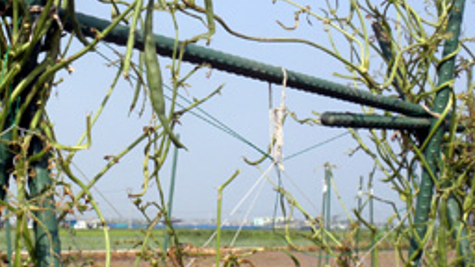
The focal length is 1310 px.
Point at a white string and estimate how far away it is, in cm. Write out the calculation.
Position in the image: (279, 125)
Endpoints: (277, 167), (282, 67)
Apparent size = sqrt((282 - 277)**2 + (167 - 67)**2) = 100 px
Physical size ~ 11.4 cm
Distance = focal length * physical size / apparent size = 1310 * 11.4 / 100 = 149.3 cm
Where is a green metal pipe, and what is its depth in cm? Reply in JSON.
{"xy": [427, 123], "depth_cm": 187.6}
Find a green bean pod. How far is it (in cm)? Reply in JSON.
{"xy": [154, 71], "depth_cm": 125.0}
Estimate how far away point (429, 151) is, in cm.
188.3
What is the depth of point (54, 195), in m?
1.205
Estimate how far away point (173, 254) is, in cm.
130.6
